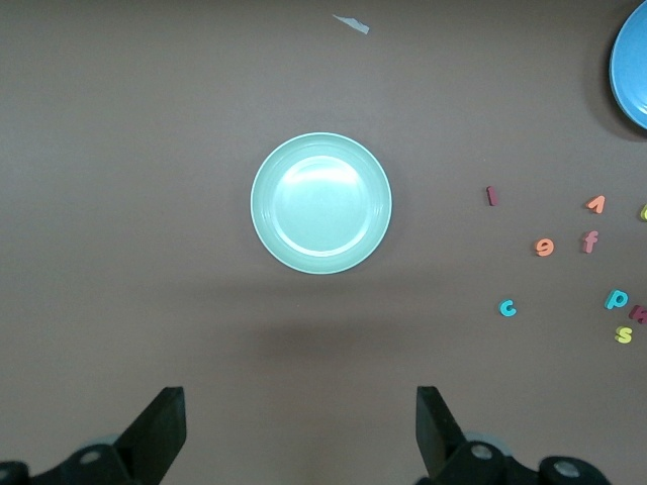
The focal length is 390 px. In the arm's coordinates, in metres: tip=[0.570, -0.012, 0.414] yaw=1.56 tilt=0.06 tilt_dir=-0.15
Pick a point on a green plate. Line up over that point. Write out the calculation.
Green plate: pixel (319, 189)
Where the gripper would land: (322, 247)
Gap right in the picture: about -0.002 m
Gap up in the picture: about 0.085 m
Picture right, in the arm's axes = (cos(yaw), sin(yaw)) = (cos(1.56), sin(1.56)) = (0.011, 1.000)
Picture up, in the arm's axes = (-sin(yaw), cos(yaw)) = (-1.000, 0.011)
Move = gap right * picture right + gap up * picture up = -0.002 * (0.011, 1.000) + 0.085 * (-1.000, 0.011) = (-0.085, -0.001) m
New position = tip + move = (0.570, -0.012) + (-0.085, -0.001) = (0.485, -0.013) m
Length of the move = sqrt((-0.085)^2 + (-0.001)^2) = 0.085 m
Lined up to begin with (within 0.02 m)? 0.085 >= 0.02, so no
